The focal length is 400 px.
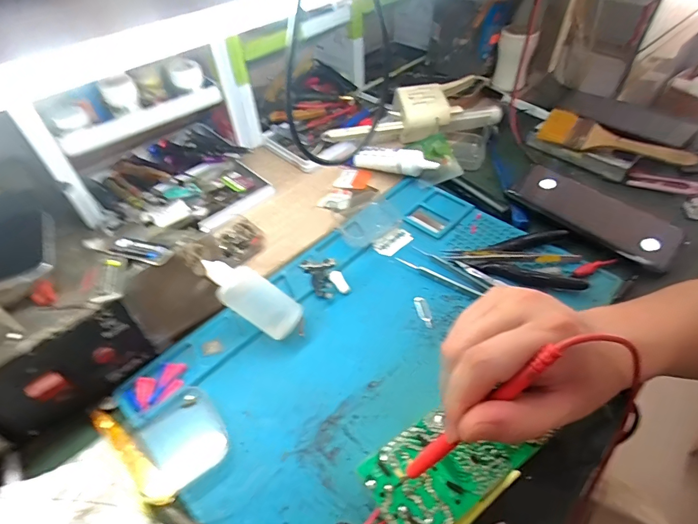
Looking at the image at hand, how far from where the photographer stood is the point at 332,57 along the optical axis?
2.020 ft

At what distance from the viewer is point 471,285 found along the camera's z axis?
1.202 feet

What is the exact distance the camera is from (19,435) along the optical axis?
0.275 metres

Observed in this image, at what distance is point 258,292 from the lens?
1.074 feet

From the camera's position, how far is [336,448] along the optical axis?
0.281 meters

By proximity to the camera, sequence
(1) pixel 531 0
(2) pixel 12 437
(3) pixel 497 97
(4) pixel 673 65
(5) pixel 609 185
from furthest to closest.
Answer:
1. (4) pixel 673 65
2. (3) pixel 497 97
3. (1) pixel 531 0
4. (5) pixel 609 185
5. (2) pixel 12 437

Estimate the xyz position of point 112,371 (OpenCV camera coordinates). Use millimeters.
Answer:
(-179, 82, 302)

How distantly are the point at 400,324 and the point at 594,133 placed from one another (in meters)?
0.337

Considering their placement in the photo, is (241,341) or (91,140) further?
(91,140)

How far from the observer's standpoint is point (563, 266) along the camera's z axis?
0.378m

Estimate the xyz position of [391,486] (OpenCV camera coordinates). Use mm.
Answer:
(26, 137, 244)

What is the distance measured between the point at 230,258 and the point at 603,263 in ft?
1.183

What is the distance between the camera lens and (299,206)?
465mm

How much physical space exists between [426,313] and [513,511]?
0.506 feet

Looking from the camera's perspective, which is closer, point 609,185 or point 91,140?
point 91,140

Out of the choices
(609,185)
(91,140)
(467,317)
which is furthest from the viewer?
(609,185)

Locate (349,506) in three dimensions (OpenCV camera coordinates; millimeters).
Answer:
(0, 157, 257)

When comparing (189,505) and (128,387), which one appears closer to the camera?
(189,505)

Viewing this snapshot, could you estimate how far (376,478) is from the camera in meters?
0.247

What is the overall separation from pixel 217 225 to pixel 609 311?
14.73 inches

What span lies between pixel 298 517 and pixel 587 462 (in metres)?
0.197

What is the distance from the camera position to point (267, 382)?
31.6cm

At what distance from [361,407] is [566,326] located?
6.44 inches
